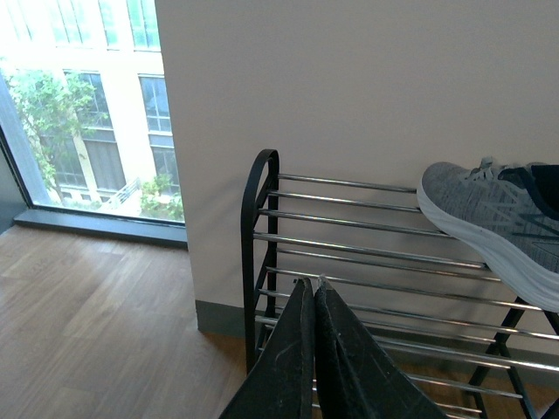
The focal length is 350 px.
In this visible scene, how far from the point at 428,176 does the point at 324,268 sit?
0.924 feet

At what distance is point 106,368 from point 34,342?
220 mm

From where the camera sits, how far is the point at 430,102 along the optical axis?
1.654 feet

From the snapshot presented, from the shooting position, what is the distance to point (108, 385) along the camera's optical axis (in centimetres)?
76.9

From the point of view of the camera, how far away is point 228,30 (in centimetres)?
49.5

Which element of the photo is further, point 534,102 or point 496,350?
point 496,350

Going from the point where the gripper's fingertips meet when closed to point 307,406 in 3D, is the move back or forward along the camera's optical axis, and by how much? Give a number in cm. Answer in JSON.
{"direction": "back", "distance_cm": 4.4}

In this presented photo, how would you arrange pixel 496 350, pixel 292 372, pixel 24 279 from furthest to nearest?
pixel 24 279 > pixel 496 350 > pixel 292 372

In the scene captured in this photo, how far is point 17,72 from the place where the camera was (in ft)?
3.293

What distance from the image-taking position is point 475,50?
1.505ft

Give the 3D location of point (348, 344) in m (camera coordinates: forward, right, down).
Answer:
(0.070, 0.014, 0.027)

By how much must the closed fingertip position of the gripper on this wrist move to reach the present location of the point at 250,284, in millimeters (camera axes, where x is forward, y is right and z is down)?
(368, -48, 73)

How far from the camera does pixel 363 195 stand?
1.934 ft

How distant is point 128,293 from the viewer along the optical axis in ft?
3.298

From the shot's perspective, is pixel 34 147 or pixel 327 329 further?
pixel 34 147

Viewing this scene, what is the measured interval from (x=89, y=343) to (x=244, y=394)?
0.976 m

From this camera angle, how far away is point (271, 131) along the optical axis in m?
0.568

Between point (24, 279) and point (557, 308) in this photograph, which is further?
point (24, 279)

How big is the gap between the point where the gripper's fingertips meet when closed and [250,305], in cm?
40.8

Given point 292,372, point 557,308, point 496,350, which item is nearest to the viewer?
point 292,372

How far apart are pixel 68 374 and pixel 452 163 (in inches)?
35.92

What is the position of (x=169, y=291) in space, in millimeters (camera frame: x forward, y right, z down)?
(1011, -317, 227)

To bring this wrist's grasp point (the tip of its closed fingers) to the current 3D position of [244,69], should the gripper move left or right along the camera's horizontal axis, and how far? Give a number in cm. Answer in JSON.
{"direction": "left", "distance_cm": 6.0}

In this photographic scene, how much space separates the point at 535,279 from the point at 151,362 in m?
0.789

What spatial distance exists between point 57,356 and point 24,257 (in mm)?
455

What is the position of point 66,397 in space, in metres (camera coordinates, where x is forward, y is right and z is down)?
(0.746, -0.458, 0.397)

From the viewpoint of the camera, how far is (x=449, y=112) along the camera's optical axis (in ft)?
1.663
